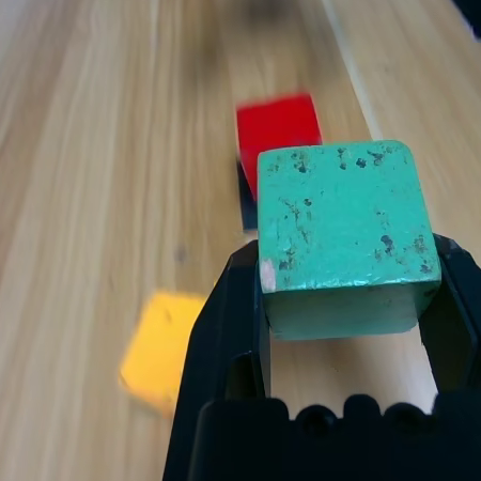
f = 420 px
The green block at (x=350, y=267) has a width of 4.0 centimeters.
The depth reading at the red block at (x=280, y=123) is 21.0 centimeters.
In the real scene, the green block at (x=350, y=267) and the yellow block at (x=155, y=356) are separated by 9.3 centimeters, point to point.
